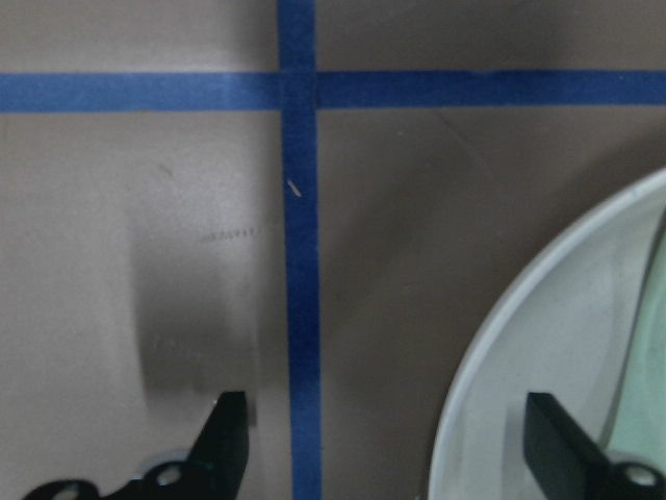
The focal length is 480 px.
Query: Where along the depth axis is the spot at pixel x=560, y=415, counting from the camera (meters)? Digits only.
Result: 0.131
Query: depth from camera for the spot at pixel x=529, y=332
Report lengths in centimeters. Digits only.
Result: 16.0
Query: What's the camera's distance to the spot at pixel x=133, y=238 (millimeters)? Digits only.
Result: 137
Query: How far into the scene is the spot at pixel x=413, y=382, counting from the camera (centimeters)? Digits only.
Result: 15.9
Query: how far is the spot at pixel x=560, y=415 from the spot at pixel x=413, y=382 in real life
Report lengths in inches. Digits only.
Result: 1.8
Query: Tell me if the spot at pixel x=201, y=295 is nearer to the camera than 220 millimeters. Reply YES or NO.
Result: YES
